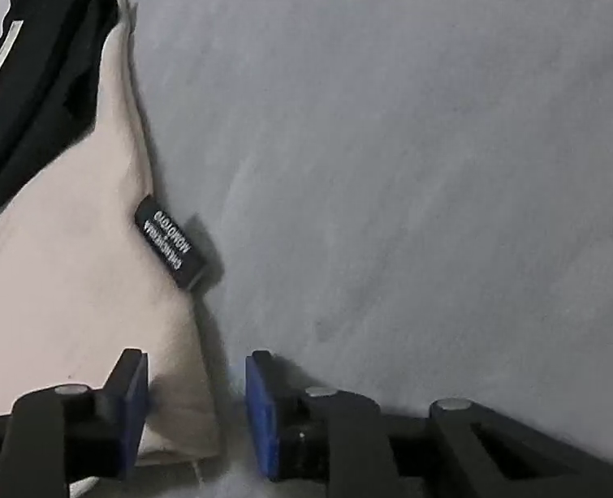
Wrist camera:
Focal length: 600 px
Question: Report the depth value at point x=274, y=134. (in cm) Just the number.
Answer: 18.7

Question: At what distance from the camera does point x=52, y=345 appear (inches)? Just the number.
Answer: 8.9

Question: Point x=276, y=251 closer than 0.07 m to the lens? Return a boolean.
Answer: false

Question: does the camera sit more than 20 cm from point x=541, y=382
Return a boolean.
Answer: false

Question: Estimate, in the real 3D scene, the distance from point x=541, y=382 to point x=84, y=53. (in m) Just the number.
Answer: 0.268

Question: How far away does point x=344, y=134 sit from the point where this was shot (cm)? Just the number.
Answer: 16.7

